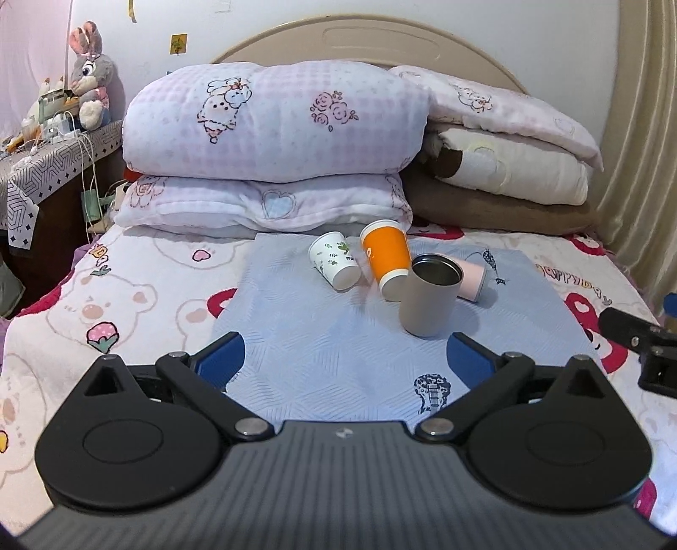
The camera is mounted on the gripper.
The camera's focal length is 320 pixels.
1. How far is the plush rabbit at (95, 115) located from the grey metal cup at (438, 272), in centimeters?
Around 125.8 centimeters
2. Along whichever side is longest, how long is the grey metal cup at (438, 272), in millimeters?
Around 122 millimeters
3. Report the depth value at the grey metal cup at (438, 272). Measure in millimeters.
Around 436 millimeters
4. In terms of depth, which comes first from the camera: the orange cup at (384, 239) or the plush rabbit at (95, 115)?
The orange cup
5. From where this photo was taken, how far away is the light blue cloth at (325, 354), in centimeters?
Around 41.1 centimeters
